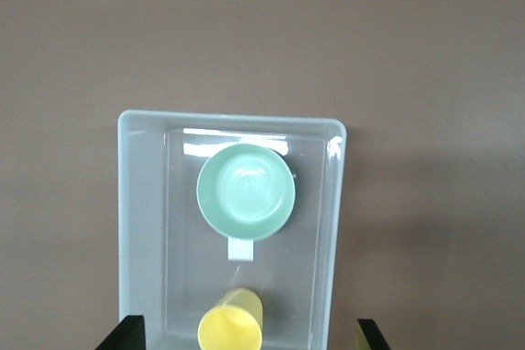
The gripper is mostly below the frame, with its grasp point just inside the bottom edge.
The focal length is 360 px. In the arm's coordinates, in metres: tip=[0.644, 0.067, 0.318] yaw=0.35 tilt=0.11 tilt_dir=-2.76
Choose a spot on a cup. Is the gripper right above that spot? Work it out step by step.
Cup: pixel (230, 329)
Going straight down, the gripper lands at: (291, 228)
Offset right in the picture: about -0.079 m
Offset up in the picture: about -0.128 m
Picture right, in the arm's axes = (cos(yaw), sin(yaw)) = (cos(0.35), sin(0.35)) = (0.939, 0.343)
Picture up, in the arm's axes = (-sin(yaw), cos(yaw)) = (-0.343, 0.939)
Move = offset right * picture right + offset up * picture up = -0.079 * (0.939, 0.343) + (-0.128) * (-0.343, 0.939) = (-0.030, -0.147) m
Target = tip + move = (0.644, 0.067) + (-0.030, -0.147) = (0.614, -0.080) m
Distance to move = sqrt((-0.030)^2 + (-0.147)^2) = 0.150 m
Lined up (within 0.02 m)? 0.150 >= 0.02, so no
